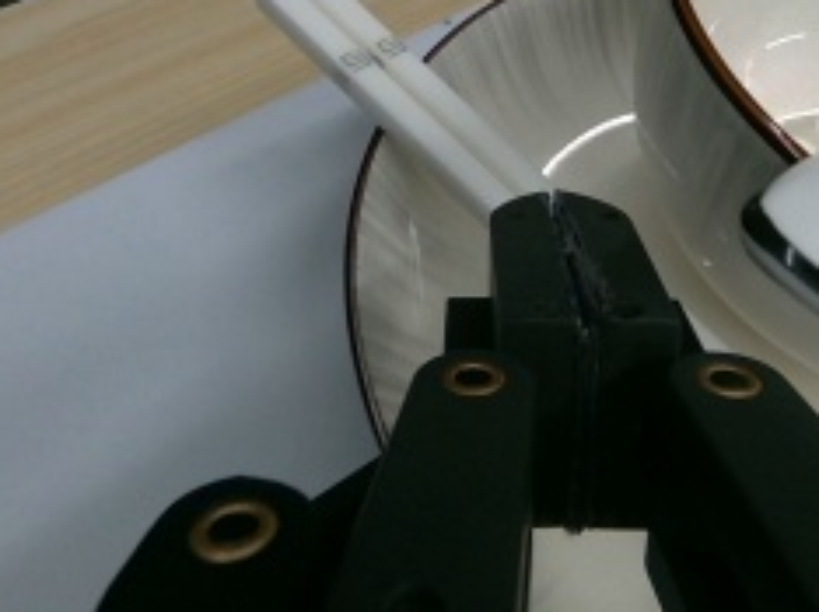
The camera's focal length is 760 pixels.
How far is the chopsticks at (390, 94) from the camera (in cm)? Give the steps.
Physical span ≈ 1.3 cm
Edges: (372, 113), (421, 64)
Span in the image = √((421 - 372)² + (113 - 64)²) = 69 px
Distance = focal length · physical span / span in the image = 760 · 1.3 / 69 = 14.3 cm
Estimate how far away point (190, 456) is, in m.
0.13
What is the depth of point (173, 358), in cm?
14.5
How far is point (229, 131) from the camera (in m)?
0.18
